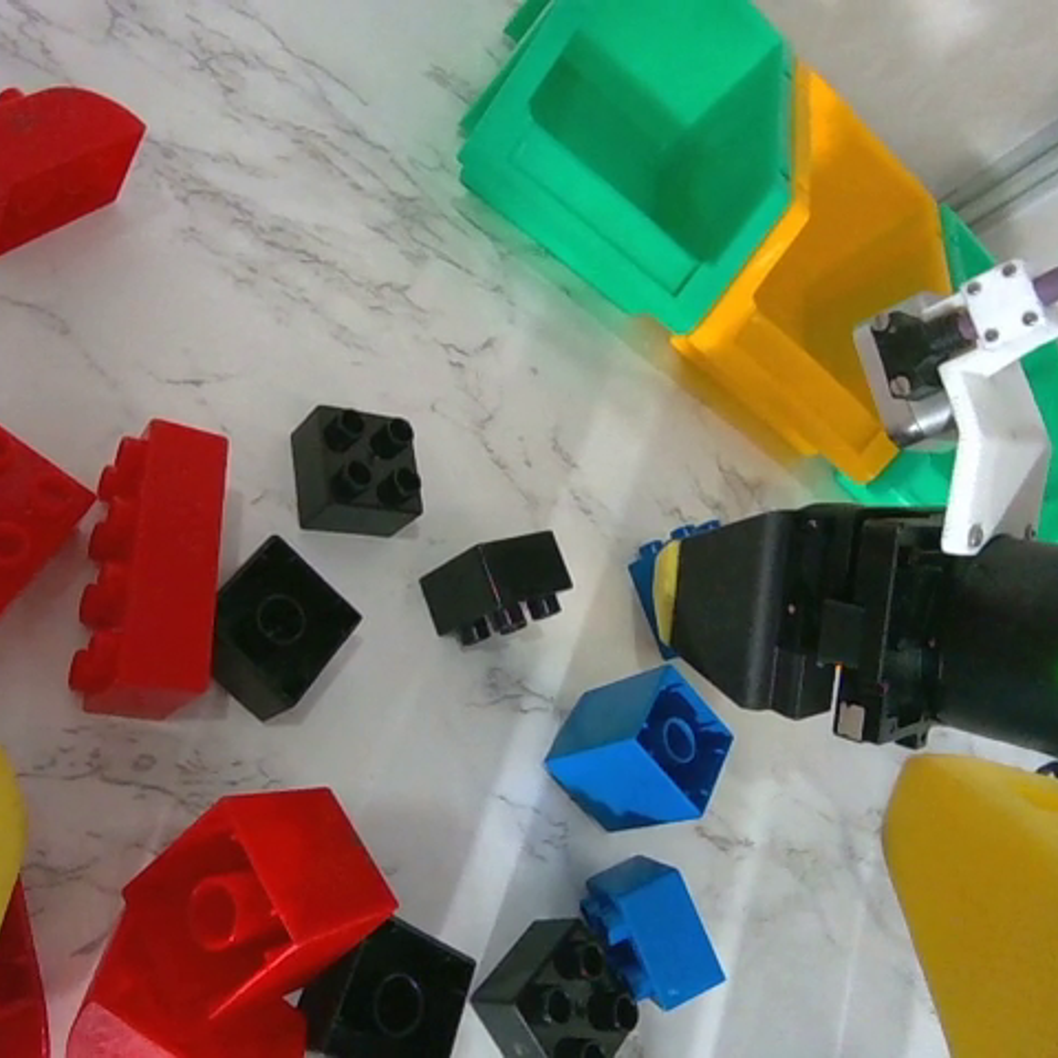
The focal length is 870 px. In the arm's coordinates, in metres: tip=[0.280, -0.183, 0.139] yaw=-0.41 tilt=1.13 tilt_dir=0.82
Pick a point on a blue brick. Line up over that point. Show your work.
Blue brick: pixel (640, 750)
Where the gripper would land: (154, 875)
Offset right in the picture ≈ 0.121 m
Offset up in the picture ≈ 0.041 m
Picture right, in the arm's axes = (cos(yaw), sin(yaw)) = (cos(-0.41), sin(-0.41)) = (0.917, -0.399)
Picture up, in the arm's axes = (-sin(yaw), cos(yaw)) = (0.399, 0.917)
Move = offset right × picture right + offset up × picture up = 0.121 × (0.917, -0.399) + 0.041 × (0.399, 0.917) = (0.127, -0.011) m
New position = tip + move = (0.280, -0.183) + (0.127, -0.011) = (0.407, -0.194) m
Length of the move = √(0.127² + (-0.011)²) = 0.127 m
Lined up before moving (within 0.02 m)? 0.127 ≥ 0.02, so no
